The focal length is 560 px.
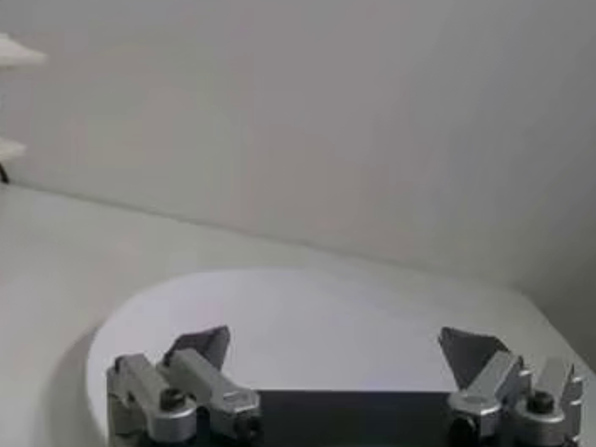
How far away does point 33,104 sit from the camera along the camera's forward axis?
641 mm

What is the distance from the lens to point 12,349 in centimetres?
37.5

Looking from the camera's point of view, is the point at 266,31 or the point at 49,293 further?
the point at 266,31

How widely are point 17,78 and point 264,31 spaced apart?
0.289 m

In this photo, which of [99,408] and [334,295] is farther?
[334,295]

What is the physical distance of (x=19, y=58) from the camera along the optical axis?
0.334m

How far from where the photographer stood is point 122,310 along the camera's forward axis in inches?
15.21

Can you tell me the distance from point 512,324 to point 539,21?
0.330 m

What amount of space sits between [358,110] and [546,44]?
0.219 meters

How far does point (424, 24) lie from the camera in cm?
59.7

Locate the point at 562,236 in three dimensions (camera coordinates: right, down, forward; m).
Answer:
(0.322, 0.015, 0.665)

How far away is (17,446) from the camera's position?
0.298 metres

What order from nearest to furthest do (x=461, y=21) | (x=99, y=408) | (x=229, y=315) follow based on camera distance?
(x=99, y=408)
(x=229, y=315)
(x=461, y=21)

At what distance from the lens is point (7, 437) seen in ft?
0.995

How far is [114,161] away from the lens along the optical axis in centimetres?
65.6

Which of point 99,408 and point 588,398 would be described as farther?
point 588,398

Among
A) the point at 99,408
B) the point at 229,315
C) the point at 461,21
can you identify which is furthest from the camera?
the point at 461,21

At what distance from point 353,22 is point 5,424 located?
49.1cm

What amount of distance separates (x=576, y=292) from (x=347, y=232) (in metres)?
0.298

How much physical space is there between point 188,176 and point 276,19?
0.207 metres

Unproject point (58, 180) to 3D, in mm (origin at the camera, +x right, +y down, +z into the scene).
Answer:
(-286, -52, 666)

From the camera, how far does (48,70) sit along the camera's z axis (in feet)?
2.064

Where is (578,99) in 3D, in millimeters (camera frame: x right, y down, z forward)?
(318, -141, 615)
